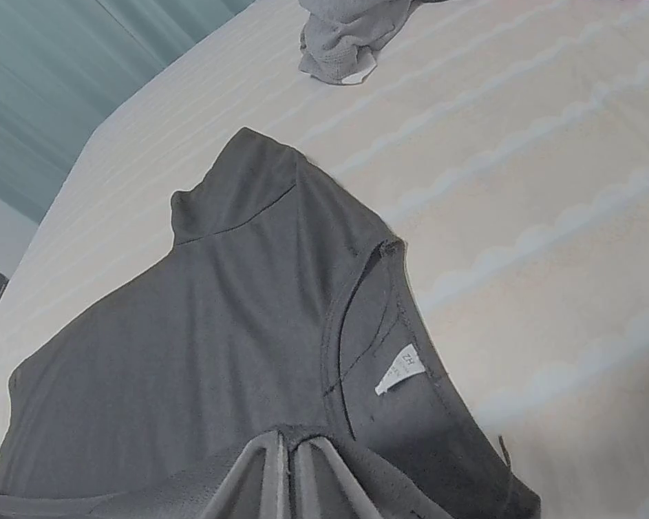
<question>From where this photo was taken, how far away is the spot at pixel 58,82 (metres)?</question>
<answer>1.413 metres</answer>
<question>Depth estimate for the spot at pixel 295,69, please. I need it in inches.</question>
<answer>19.7 inches</answer>
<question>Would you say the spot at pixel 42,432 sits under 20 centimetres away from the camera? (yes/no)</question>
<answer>no</answer>
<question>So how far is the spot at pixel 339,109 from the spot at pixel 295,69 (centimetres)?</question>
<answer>18.3 centimetres</answer>
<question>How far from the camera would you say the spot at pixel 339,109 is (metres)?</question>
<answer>0.378 metres</answer>
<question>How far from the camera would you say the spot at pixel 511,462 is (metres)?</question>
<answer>0.149 metres</answer>
